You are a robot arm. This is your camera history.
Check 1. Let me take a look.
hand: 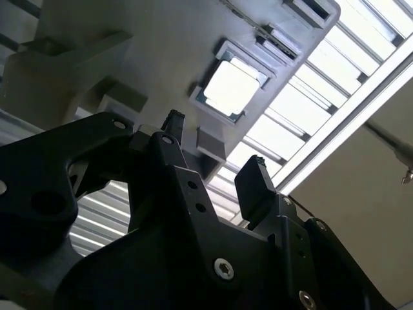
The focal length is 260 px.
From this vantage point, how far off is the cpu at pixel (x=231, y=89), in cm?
23.6 centimetres
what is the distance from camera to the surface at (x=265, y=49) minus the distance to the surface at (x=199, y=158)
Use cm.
-6.0 centimetres
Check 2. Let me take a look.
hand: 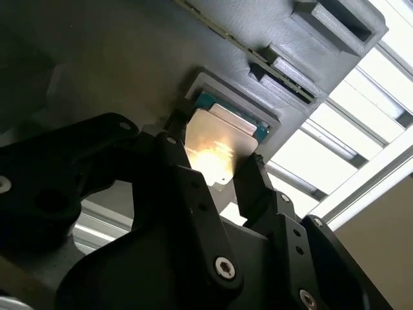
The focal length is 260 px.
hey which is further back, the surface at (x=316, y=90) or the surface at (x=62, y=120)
the surface at (x=62, y=120)
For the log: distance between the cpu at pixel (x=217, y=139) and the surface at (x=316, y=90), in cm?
5.8 centimetres
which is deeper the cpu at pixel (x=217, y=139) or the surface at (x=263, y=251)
the cpu at pixel (x=217, y=139)
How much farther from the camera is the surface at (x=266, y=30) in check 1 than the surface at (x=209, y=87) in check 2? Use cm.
8.2 centimetres
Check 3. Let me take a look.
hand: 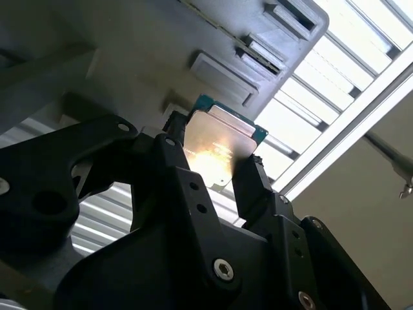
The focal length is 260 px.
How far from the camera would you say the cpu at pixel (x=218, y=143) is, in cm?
14.0 centimetres
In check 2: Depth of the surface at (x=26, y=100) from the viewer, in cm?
13.3 centimetres
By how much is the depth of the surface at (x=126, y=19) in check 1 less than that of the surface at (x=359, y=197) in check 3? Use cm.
34.8 centimetres
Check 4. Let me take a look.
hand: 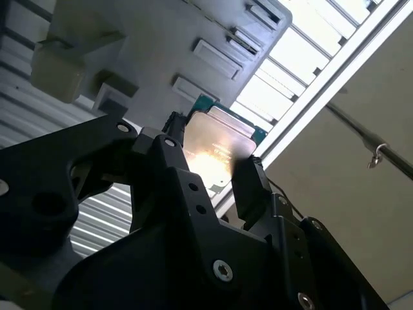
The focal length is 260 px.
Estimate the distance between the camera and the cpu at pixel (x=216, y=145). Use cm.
13.8 centimetres
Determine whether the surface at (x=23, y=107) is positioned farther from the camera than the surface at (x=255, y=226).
yes
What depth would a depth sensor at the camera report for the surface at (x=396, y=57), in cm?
109.0 centimetres
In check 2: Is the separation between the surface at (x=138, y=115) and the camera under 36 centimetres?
yes
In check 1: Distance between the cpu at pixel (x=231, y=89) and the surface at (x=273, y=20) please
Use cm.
6.8 centimetres
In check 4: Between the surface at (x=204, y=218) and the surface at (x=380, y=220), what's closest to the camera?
the surface at (x=204, y=218)
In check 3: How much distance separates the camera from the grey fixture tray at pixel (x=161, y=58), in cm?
20.6 centimetres
